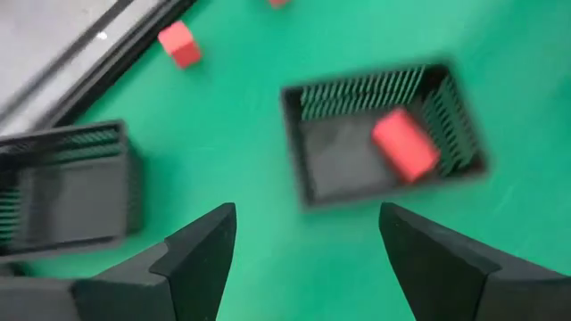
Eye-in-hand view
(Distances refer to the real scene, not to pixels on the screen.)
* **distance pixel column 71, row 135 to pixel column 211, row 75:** 0.152 meters
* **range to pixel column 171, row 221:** 0.289 meters
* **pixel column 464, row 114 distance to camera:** 0.246 meters
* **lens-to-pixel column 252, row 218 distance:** 0.285 meters
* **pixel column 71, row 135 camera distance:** 0.279 meters
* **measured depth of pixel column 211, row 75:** 0.330 meters
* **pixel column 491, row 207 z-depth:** 0.271 meters
